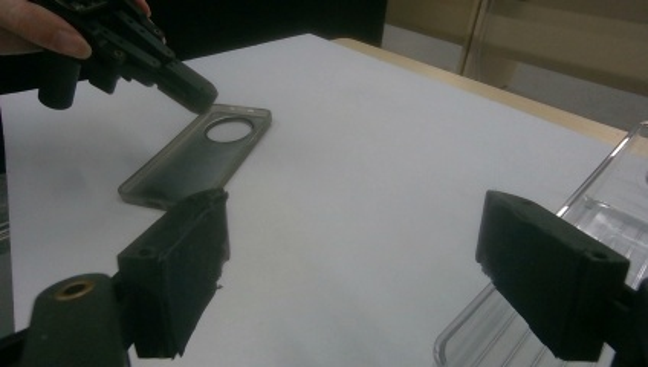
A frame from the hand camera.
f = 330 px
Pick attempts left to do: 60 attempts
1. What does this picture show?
A gripper's two black jaws face a white tabletop with a translucent phone case, a clear plastic container at the right, and a hand holding a black device at the upper left.
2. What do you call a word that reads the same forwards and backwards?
A palindrome
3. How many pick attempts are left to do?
60 attempts
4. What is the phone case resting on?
The phone case is on the white tabletop.
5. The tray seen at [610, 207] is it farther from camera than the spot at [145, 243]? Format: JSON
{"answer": true}
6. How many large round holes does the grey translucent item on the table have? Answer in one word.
One
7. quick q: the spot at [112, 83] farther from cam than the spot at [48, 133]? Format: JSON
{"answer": false}
